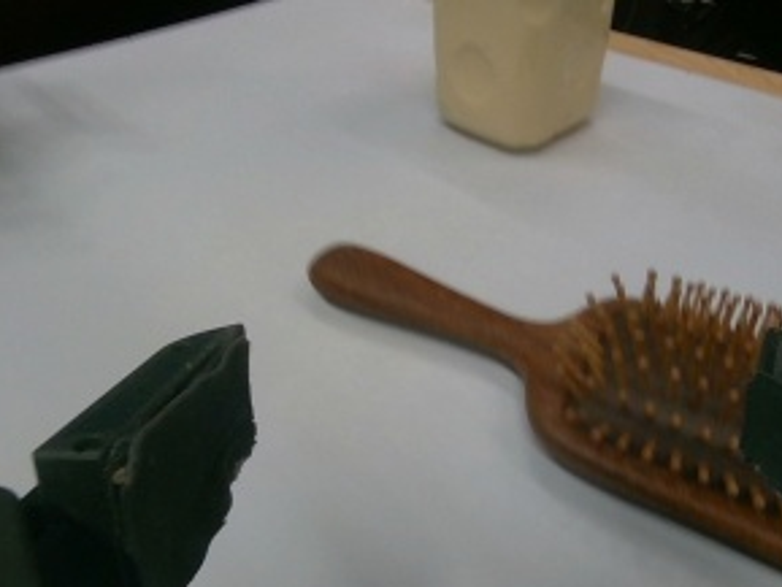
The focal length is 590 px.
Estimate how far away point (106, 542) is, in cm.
6.1
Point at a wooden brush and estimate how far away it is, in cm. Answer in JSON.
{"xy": [634, 371], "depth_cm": 18.7}
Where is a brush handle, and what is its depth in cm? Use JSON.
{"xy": [361, 277], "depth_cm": 24.2}
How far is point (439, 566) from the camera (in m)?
0.172
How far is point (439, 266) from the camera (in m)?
0.273
